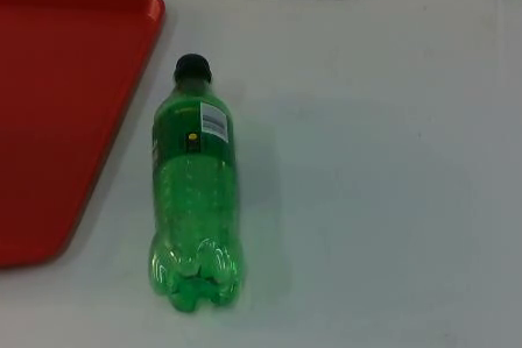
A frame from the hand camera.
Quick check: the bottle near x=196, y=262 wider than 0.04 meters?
Yes.
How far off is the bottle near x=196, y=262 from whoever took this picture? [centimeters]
Around 46.4 centimeters.
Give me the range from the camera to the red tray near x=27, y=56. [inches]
Around 26.4 inches.
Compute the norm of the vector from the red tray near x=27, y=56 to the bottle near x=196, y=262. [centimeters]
Around 33.6 centimeters.
